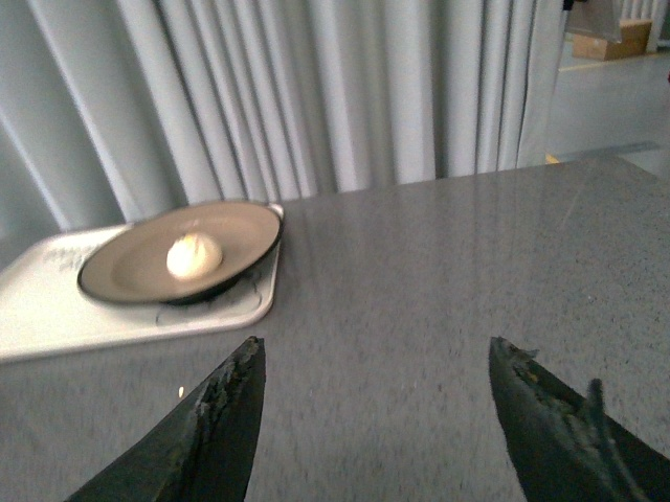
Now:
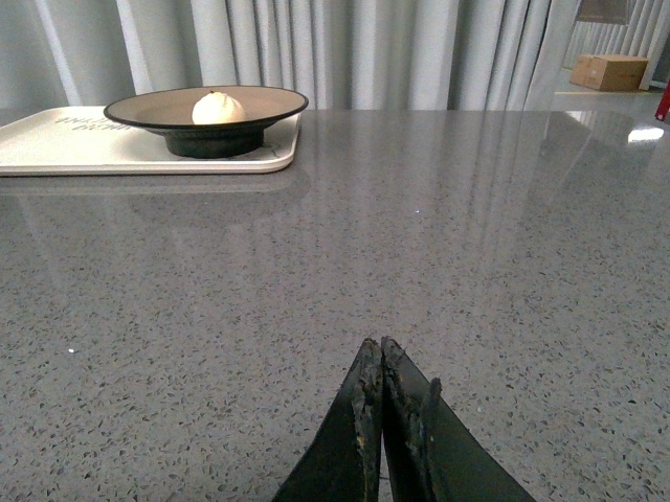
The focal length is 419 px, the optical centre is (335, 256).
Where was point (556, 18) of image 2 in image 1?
[537, 74]
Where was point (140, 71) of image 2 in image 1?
[120, 189]
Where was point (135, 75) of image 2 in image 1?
[116, 193]
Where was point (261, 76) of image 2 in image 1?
[240, 174]
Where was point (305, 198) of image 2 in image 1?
[286, 368]
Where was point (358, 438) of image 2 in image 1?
on the gripper
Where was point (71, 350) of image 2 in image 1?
out of view
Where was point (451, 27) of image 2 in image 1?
[427, 100]
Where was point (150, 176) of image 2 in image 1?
[131, 345]
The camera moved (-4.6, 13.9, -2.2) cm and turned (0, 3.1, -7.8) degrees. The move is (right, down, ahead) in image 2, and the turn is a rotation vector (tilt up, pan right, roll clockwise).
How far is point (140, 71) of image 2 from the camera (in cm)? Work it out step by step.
Same point in image 1: (120, 189)
Lens distortion: small
Corrected for the turn = (120, 189) rotated by (0, -3.1, 7.8) degrees = (102, 156)
Parallax in y = 156 - 71 = 85 px
Pixels from centre = 156 - 256 = -100 px
Depth = (focal length × move down - pixels from centre × move ahead) / parallax = (419 × 13.9 - (-100) × (-2.2)) / 85 = (5824.1 - 220) / 85 = 5604.1 / 85 = 65.9 cm
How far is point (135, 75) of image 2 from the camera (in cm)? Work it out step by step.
Same point in image 1: (116, 193)
Lens distortion: small
Corrected for the turn = (116, 193) rotated by (0, -3.1, 7.8) degrees = (97, 160)
Parallax in y = 160 - 75 = 85 px
Pixels from centre = 160 - 256 = -96 px
Depth = (focal length × move down - pixels from centre × move ahead) / parallax = (419 × 13.9 - (-96) × (-2.2)) / 85 = (5824.1 - 211.2) / 85 = 5612.9 / 85 = 66.0 cm
